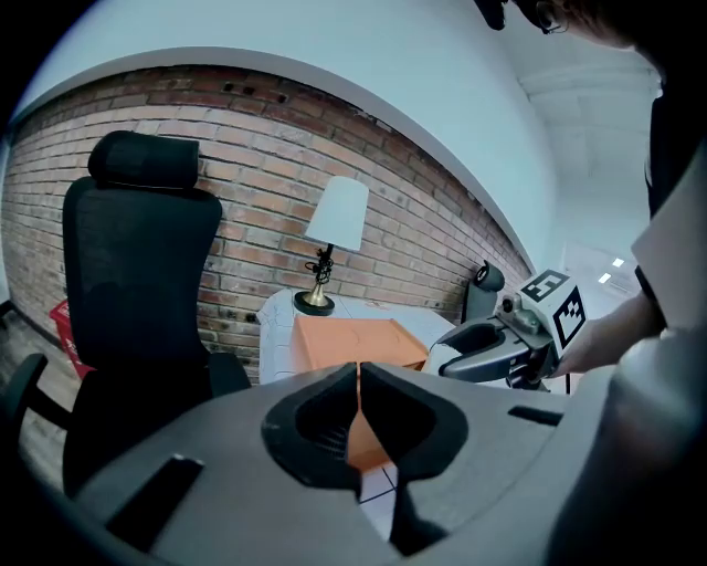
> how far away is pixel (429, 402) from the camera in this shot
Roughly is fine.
Around 55 mm.
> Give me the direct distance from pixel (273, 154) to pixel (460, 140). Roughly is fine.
Around 695 mm.
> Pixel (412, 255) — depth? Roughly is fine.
Maybe 753 mm.
